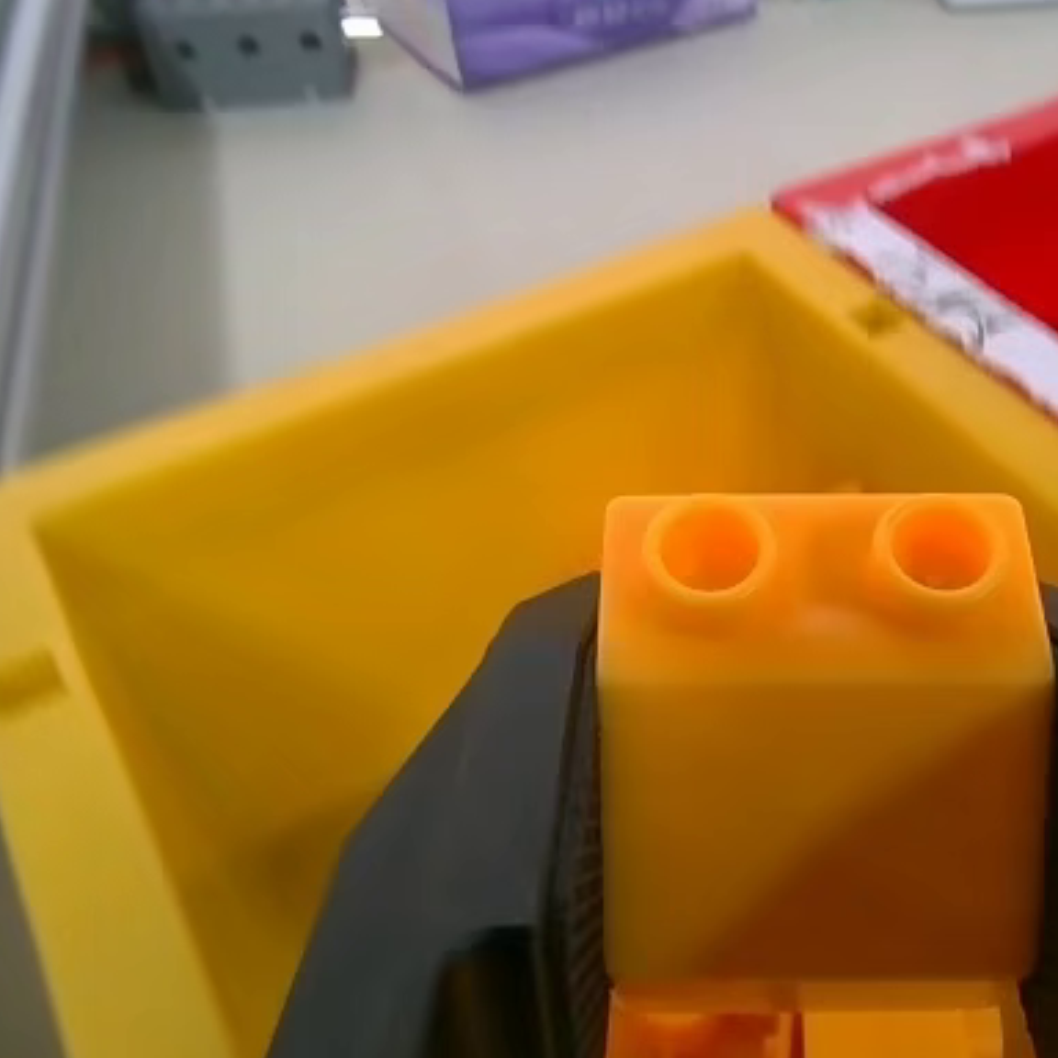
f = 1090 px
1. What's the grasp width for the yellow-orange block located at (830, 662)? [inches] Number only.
1.3
